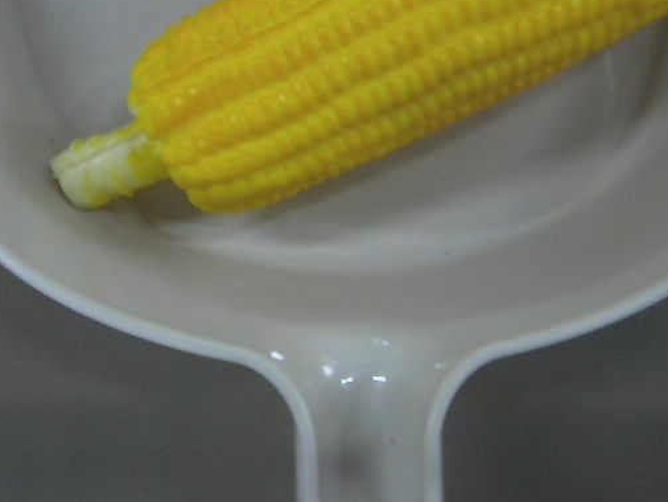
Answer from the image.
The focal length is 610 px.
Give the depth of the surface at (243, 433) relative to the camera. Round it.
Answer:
0.20m.
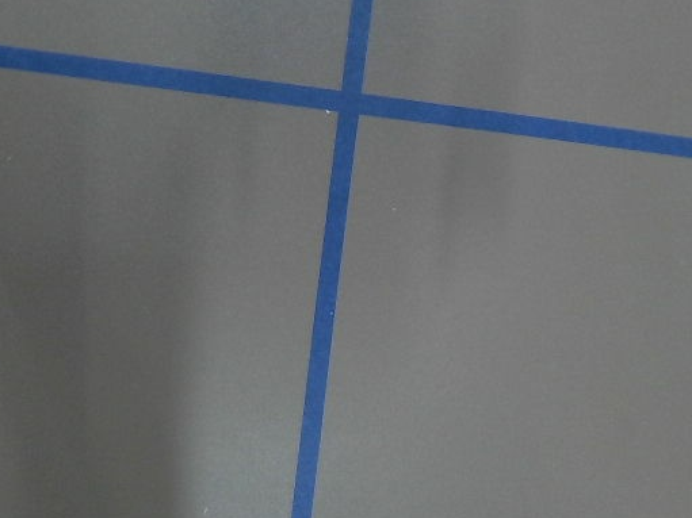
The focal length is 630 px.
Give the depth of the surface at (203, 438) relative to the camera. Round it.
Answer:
0.30m.
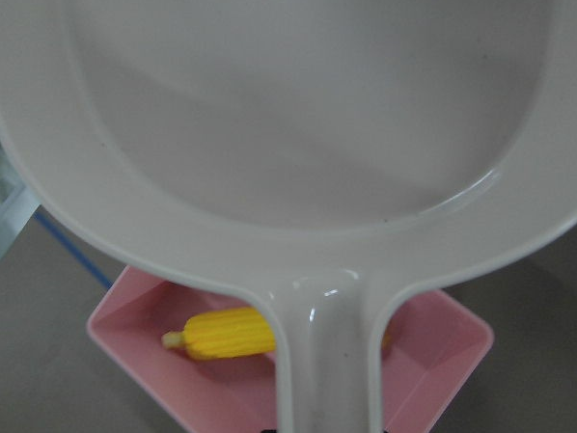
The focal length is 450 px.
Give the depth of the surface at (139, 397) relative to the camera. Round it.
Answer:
0.57m.
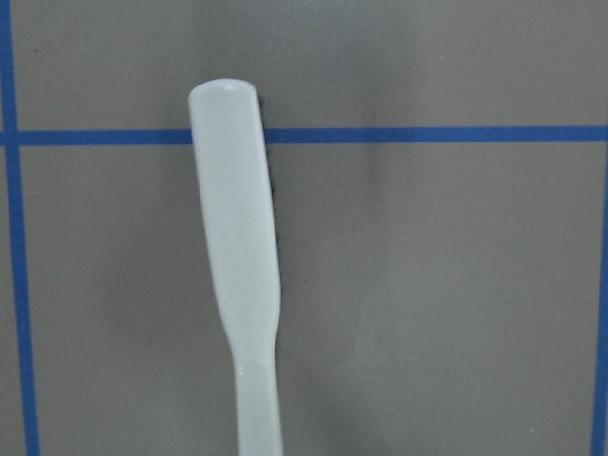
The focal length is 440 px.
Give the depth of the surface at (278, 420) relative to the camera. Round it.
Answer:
0.31m.
